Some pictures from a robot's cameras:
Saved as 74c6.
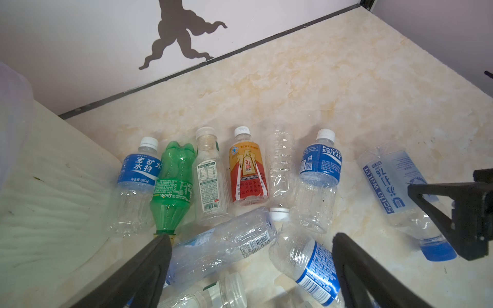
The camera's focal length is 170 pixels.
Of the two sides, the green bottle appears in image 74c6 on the left.
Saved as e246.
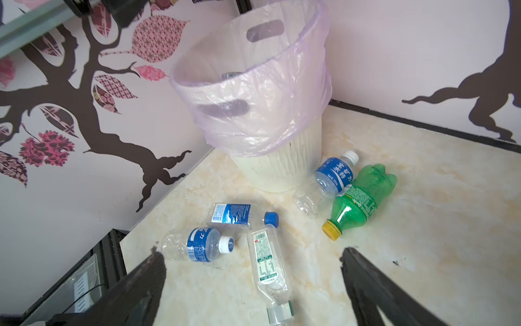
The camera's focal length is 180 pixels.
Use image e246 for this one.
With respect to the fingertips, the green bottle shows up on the right side of the frame.
